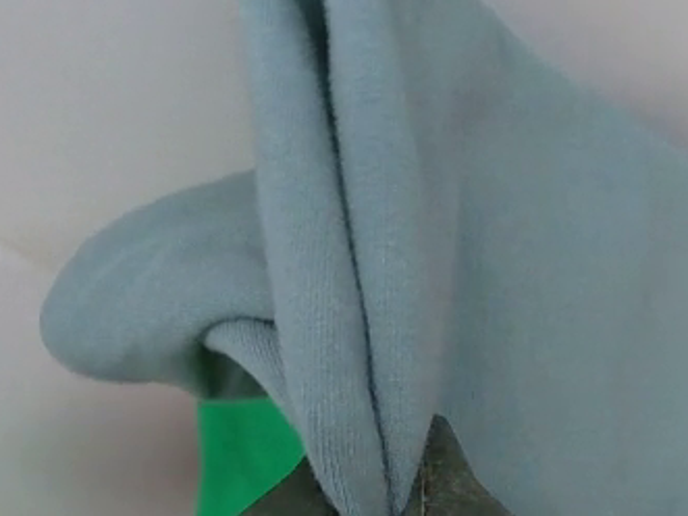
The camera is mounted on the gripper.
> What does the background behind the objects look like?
A plain, pale, off-white surface
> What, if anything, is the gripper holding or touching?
The gripper is holding a piece of greyish-blue fabric.
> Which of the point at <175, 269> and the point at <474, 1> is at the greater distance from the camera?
The point at <474, 1>.
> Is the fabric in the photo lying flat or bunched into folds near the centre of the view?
Bunched into folds
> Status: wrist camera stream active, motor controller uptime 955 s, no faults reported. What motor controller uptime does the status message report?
955 s
